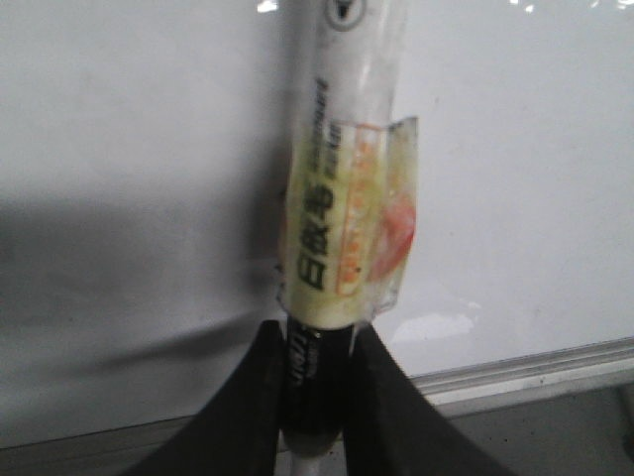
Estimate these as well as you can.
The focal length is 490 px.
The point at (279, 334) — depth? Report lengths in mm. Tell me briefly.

104mm.

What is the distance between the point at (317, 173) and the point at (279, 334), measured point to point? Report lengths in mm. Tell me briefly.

Best guess: 38mm.

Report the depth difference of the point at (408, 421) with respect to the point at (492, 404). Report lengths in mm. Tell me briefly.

Looks like -93mm.

